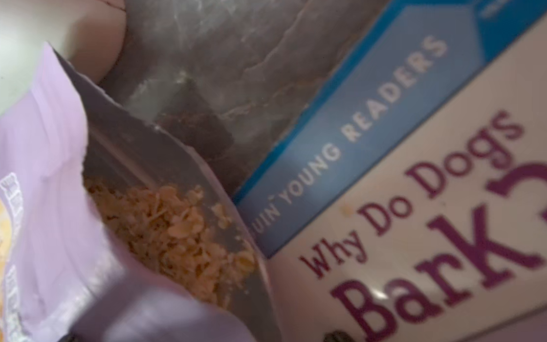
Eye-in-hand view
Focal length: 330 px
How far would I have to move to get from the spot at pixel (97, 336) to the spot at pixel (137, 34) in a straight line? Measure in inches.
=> approx. 4.6 inches
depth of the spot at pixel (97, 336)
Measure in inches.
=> approx. 3.1 inches
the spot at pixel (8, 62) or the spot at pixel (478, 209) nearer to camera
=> the spot at pixel (478, 209)
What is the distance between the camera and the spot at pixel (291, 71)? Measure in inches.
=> approx. 4.5 inches
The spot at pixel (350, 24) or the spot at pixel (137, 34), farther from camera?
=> the spot at pixel (137, 34)
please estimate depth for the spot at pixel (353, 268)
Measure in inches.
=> approx. 3.9 inches
